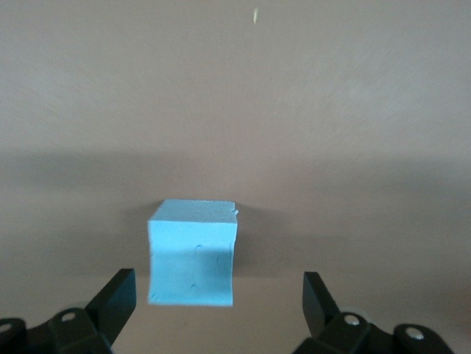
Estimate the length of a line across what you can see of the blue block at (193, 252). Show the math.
Physical span ≈ 5.7 cm
Edges: (149, 251), (233, 253)
Apparent span = √((233 - 149)² + (253 - 251)²) = 84 px
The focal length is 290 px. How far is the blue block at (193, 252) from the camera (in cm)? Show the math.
Distance = focal length · physical span / apparent span = 290 · 5.7 / 84 = 19.7 cm
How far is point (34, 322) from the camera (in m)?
0.259
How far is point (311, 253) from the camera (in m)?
0.258
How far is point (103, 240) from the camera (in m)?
0.250
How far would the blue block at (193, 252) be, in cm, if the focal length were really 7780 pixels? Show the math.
Distance = focal length · physical span / apparent span = 7780 · 5.7 / 84 = 527.9 cm
